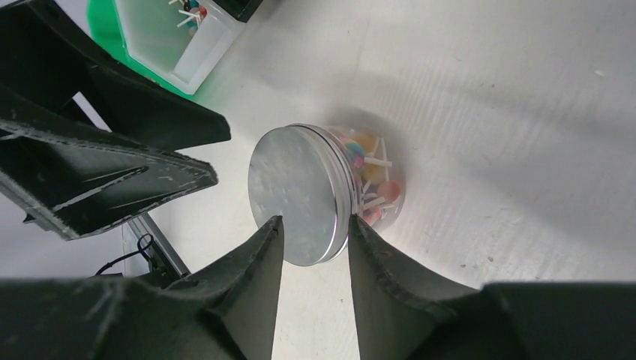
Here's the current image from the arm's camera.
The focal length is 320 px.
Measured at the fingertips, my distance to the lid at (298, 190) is 33 mm.
